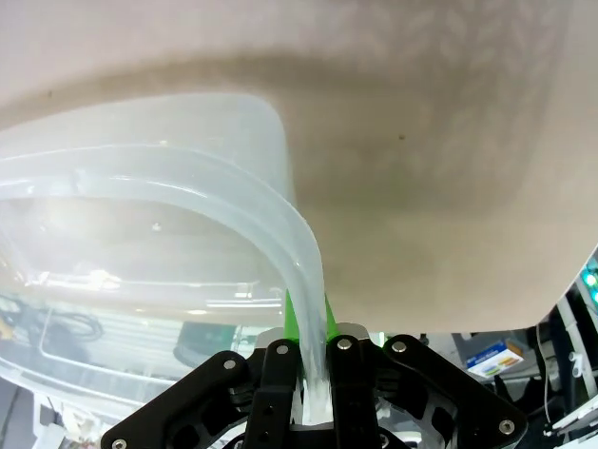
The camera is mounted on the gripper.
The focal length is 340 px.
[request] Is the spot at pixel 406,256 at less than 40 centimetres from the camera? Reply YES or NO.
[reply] YES
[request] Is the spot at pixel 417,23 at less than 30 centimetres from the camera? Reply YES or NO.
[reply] YES
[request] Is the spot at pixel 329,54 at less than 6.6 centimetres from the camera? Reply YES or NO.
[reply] NO
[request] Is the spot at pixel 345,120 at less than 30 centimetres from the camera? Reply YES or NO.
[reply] YES
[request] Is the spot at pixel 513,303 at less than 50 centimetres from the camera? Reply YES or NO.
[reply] YES
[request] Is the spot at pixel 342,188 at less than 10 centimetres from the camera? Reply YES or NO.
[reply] NO
